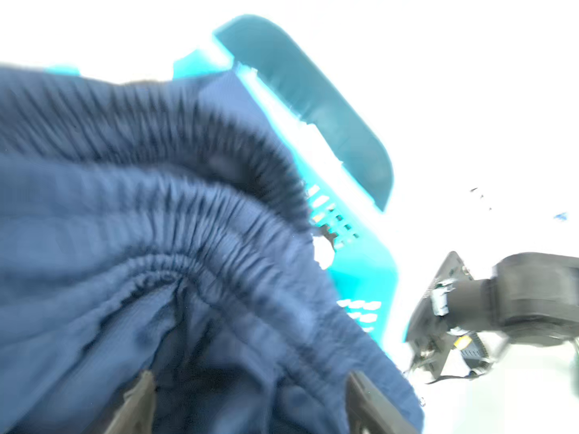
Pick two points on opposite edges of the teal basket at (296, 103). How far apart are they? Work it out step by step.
True size ~ 26.4 cm
Edges: (218, 29), (397, 274)
Apparent size = sqrt((397 - 218)**2 + (274 - 29)**2) = 303 px
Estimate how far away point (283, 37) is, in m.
0.299
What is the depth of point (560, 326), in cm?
26.6
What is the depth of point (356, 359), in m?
0.123
